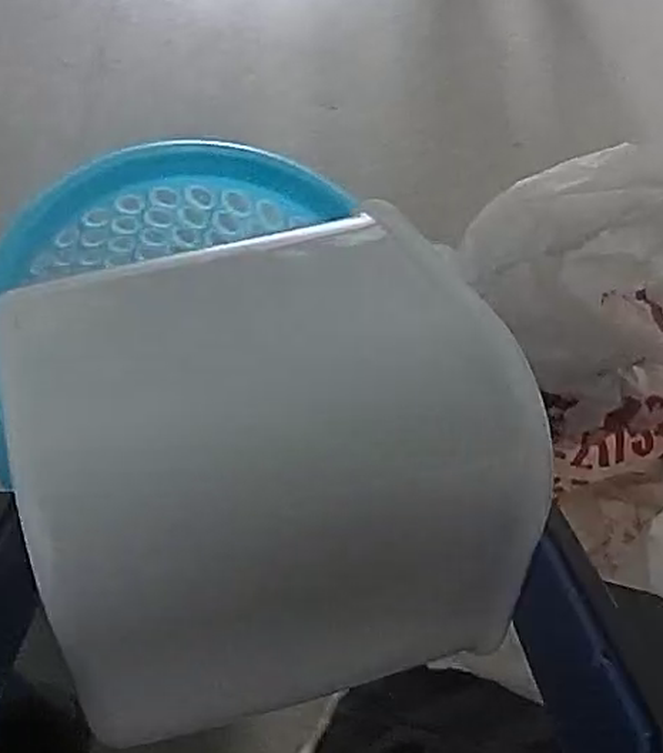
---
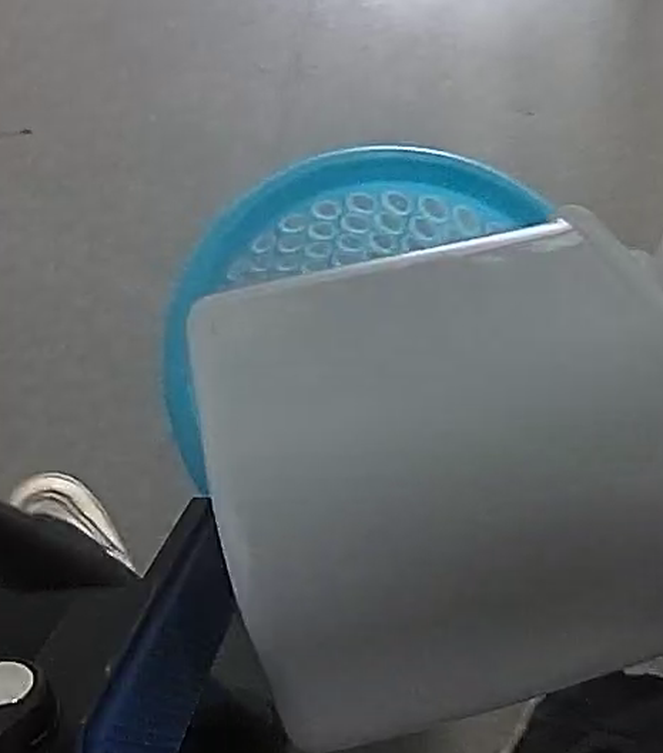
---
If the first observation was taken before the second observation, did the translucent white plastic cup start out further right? no
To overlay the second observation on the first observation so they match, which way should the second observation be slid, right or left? left
